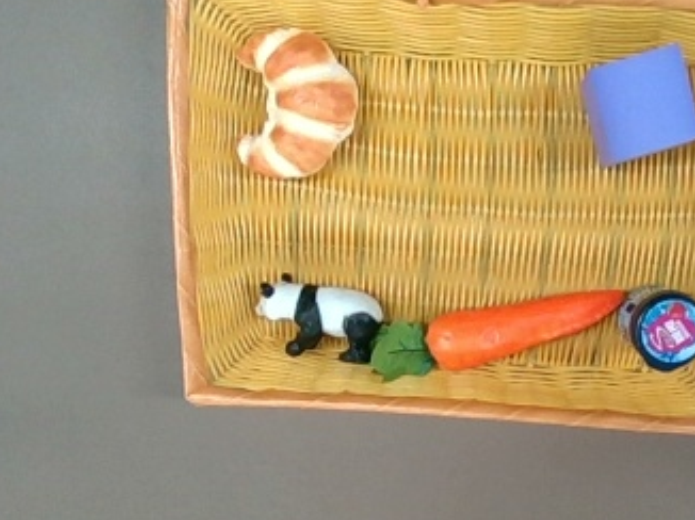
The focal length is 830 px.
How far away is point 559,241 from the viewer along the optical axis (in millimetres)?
590

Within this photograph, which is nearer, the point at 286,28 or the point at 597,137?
the point at 597,137

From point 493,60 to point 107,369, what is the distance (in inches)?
14.58

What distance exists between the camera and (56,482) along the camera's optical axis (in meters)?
0.676

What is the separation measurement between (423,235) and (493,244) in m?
0.052

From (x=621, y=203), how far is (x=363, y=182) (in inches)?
7.35

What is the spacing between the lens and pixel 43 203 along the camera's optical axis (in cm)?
66.2

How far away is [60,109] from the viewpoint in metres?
0.655

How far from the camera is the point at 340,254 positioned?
618 mm

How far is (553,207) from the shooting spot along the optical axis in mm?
589

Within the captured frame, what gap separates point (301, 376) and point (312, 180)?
142 millimetres

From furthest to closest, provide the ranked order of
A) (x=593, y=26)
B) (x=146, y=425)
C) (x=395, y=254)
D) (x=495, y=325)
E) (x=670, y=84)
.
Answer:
1. (x=146, y=425)
2. (x=395, y=254)
3. (x=495, y=325)
4. (x=593, y=26)
5. (x=670, y=84)

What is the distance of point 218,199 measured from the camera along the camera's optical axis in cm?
60.7

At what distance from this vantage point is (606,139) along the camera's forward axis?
1.719 ft

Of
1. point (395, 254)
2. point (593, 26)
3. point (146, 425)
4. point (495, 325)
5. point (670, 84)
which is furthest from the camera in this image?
point (146, 425)

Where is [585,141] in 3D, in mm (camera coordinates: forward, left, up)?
(582, -169, 85)

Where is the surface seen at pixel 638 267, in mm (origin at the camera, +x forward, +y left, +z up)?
(580, -211, -4)

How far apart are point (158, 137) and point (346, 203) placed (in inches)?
5.75

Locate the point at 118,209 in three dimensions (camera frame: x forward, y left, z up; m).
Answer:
(0.652, 0.167, 0.035)

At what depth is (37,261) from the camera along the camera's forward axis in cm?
66.6

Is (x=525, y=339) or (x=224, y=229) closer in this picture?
(x=525, y=339)

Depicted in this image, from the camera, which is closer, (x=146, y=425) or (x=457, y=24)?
(x=457, y=24)

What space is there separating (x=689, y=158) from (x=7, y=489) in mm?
581
